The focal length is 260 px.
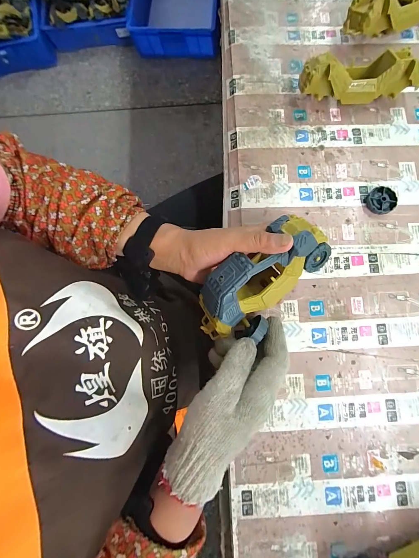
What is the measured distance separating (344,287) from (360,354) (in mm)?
91

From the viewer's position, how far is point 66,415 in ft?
0.74

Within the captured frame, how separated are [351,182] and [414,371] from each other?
271 millimetres

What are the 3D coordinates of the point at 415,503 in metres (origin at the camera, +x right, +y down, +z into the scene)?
(0.256, 0.271, 0.313)

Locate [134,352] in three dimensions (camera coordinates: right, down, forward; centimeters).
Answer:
(-7.5, 7.5, 29.4)

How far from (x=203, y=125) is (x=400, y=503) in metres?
1.31

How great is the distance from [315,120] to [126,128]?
1.10 meters

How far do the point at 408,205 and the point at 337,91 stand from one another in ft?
0.63

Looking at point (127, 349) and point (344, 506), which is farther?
point (344, 506)

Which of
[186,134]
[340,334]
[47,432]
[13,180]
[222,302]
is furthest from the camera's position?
[186,134]

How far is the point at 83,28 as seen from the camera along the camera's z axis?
1174 mm

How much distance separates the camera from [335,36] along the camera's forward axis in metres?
0.37

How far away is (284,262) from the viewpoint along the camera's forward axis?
0.877ft

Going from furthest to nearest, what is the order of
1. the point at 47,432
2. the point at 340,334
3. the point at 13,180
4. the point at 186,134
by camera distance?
1. the point at 186,134
2. the point at 340,334
3. the point at 13,180
4. the point at 47,432

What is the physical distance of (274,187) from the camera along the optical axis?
0.36 m

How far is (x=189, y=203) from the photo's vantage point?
521mm

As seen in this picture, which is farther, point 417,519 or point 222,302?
point 417,519

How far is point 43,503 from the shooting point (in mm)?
194

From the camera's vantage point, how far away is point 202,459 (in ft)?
0.80

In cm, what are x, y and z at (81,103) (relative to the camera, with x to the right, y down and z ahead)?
(-60.2, -86.6, 125.4)

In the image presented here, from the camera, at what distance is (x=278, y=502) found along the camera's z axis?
1.093ft

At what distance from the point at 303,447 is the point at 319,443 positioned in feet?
0.07

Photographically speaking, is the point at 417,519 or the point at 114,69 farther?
the point at 114,69
